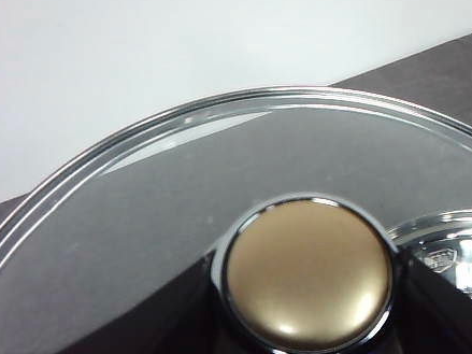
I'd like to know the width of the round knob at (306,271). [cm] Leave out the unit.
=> 3.6
